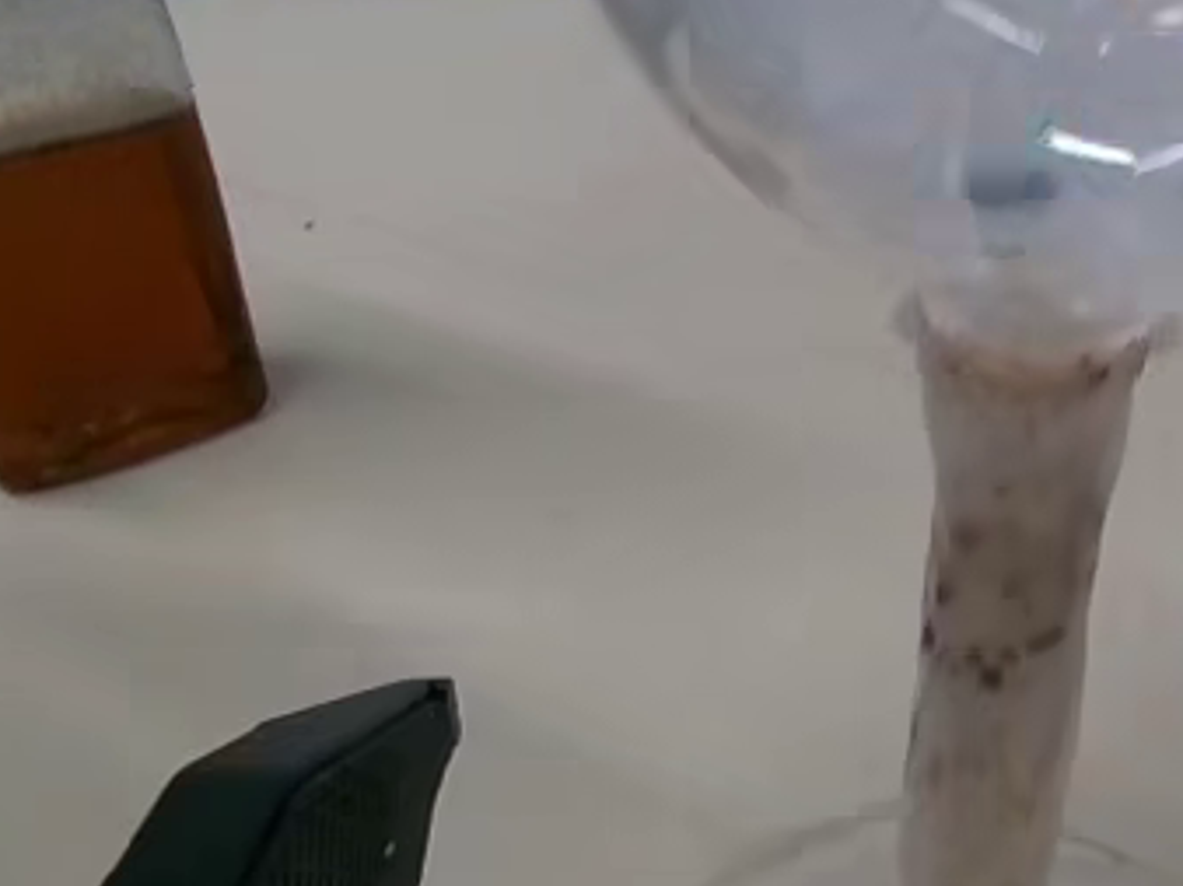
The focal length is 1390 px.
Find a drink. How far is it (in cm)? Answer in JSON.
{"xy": [68, 278], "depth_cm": 26.0}
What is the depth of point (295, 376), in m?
0.320
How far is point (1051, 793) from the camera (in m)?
0.121
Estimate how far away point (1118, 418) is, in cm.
9.5
